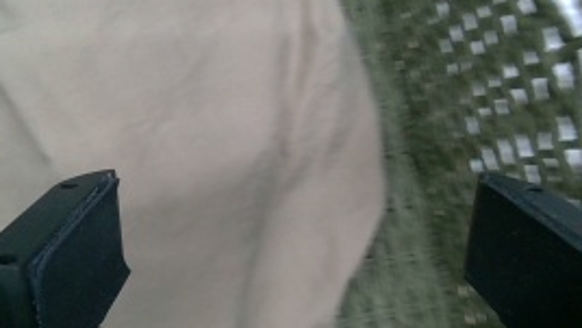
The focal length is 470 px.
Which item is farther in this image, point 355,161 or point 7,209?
point 355,161

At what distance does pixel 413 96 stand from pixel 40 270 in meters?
0.193

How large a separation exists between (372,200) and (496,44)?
72 millimetres

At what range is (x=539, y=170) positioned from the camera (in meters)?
0.155

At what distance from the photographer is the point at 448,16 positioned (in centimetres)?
19.5

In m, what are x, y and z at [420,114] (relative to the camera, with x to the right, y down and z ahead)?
(0.060, -0.023, 0.226)

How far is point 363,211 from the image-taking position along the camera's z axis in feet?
0.628

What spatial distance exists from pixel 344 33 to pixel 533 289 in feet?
0.421

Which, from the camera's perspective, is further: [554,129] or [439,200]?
[439,200]

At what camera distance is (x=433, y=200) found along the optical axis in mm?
222

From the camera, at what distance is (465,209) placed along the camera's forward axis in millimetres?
199

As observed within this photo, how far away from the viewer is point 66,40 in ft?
0.459

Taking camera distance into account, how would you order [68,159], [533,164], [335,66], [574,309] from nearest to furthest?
1. [574,309]
2. [68,159]
3. [533,164]
4. [335,66]

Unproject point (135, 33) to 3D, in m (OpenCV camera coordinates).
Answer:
(-0.049, -0.041, 0.149)

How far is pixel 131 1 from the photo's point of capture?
0.500 feet

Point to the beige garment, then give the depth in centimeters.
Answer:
(176, 135), 14.7 centimeters

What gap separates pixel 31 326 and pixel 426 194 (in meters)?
0.192

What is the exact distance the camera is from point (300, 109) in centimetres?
17.7
